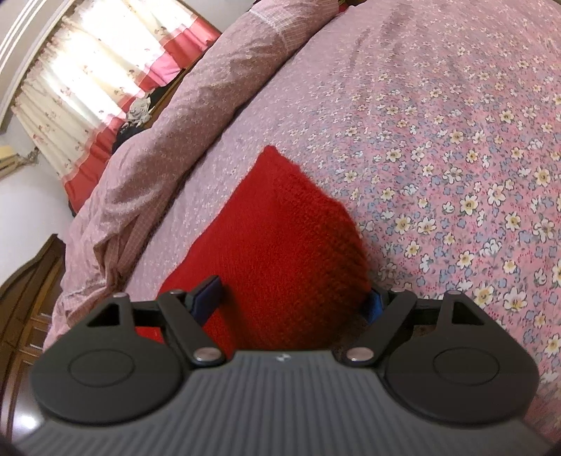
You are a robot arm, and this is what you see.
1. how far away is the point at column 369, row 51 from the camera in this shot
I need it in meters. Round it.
0.29
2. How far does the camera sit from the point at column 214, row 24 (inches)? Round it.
80
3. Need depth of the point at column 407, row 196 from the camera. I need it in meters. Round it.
0.15
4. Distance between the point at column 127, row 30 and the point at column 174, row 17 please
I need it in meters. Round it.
0.49
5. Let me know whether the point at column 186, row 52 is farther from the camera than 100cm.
yes
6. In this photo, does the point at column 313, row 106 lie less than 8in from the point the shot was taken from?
no
